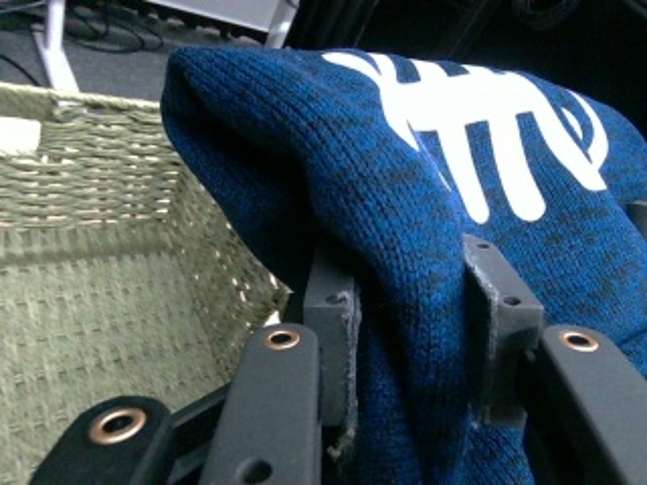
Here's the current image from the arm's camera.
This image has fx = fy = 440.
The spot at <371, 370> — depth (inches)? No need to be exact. 3
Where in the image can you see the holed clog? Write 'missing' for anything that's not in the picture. missing
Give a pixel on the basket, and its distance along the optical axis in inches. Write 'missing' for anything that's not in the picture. <47, 251>, 13 inches
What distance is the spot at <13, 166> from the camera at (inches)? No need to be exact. 11
